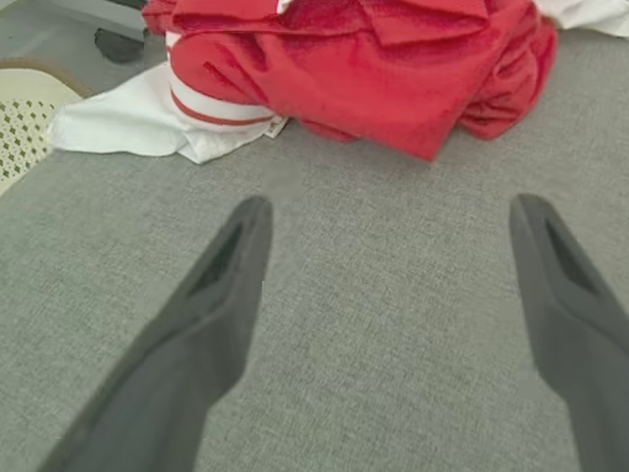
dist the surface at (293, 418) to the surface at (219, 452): 2.8 centimeters
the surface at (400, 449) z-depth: 21.4 centimeters
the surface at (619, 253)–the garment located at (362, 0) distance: 15.9 centimeters
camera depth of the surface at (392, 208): 27.1 centimeters
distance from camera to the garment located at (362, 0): 26.3 centimeters
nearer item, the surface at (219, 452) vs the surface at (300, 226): The surface at (219, 452)
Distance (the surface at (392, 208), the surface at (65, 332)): 14.5 centimeters
